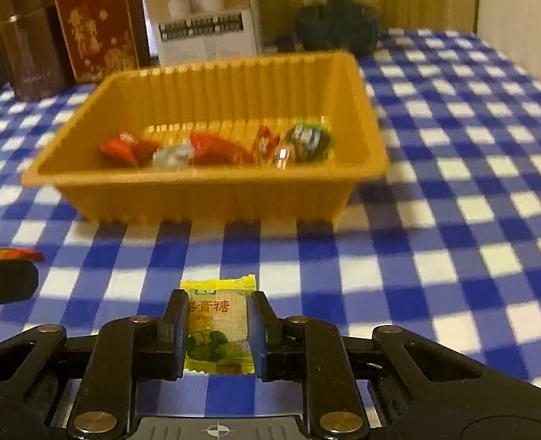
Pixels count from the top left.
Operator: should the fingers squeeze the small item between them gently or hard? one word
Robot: Gently
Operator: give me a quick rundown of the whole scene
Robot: A black two-finger gripper has a small yellow and green item between its fingers, over a blue and white checked tablecloth. Just beyond it is an orange-yellow bin with a few red, whitish and green items inside. Some dark, brown and white containers or boxes are partly visible at the back.
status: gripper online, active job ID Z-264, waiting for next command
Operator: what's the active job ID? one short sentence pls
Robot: The active job ID is Z-264.
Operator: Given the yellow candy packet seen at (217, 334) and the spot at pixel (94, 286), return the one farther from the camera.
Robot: spot at pixel (94, 286)
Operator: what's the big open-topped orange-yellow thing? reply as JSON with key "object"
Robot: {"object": "bin"}
